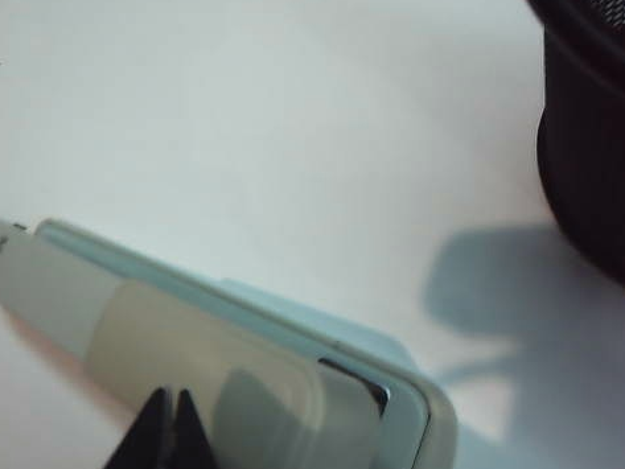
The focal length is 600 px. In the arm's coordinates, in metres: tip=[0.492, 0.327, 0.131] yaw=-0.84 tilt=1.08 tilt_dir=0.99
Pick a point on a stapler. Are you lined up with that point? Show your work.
Stapler: pixel (297, 410)
Where the gripper would land if lowered straight down: (236, 416)
Offset right in the image ≈ 0.013 m
Offset up in the image ≈ 0.001 m
Image right, in the arm's axes = (cos(yaw), sin(yaw)) = (cos(-0.84), sin(-0.84)) = (0.667, -0.745)
Image up, in the arm's axes = (-sin(yaw), cos(yaw)) = (0.745, 0.667)
Move = offset right × image right + offset up × image up = 0.013 × (0.667, -0.745) + 0.001 × (0.745, 0.667) = (0.009, -0.009) m
New position = tip + move = (0.492, 0.327) + (0.009, -0.009) = (0.501, 0.318) m
Length of the move = √(0.009² + (-0.009)²) = 0.013 m
Lined up (within 0.02 m)? 0.013 < 0.02, so yes
